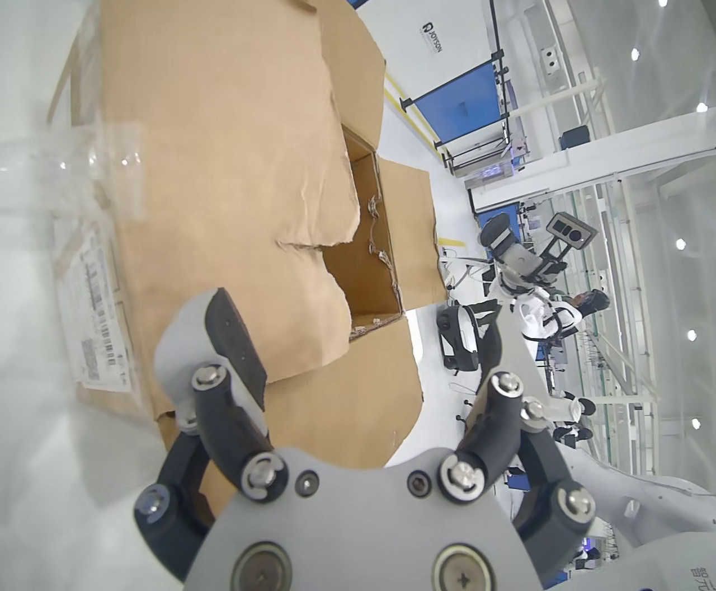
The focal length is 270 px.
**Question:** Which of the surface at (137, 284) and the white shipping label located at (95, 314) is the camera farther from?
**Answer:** the white shipping label located at (95, 314)

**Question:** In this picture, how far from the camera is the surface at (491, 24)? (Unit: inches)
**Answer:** roughly 82.7 in

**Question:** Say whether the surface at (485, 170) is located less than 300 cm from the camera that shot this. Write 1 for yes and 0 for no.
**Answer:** 0

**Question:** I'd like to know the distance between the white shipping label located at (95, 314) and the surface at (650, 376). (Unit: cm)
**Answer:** roughly 954.7 cm

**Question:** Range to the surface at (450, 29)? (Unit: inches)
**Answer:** roughly 83.7 in

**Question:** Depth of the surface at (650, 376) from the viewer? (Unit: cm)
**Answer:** roughly 605.4 cm

